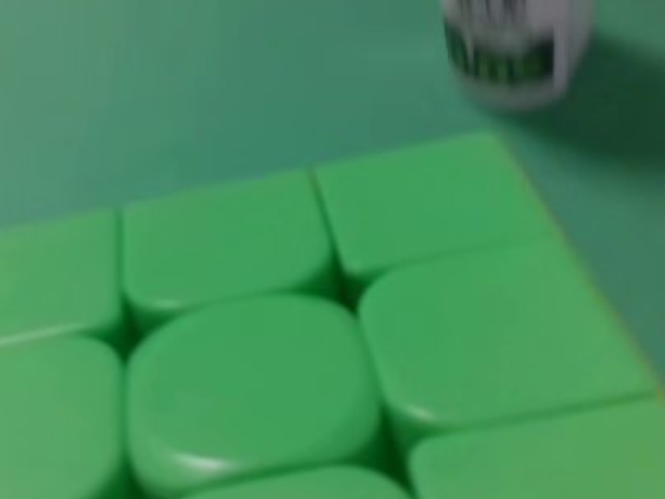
Prompt: From the camera's point of view, is the spot at (x=40, y=149) more than 1000 mm away? Answer yes or no.
Response: No.

Prompt: What's the camera depth reading for the spot at (x=285, y=69) in millimetres?
Response: Around 437 mm.

Prompt: Is the spot at (x=219, y=476) further away from the camera than the spot at (x=102, y=66)? Answer yes or no.
Response: No.

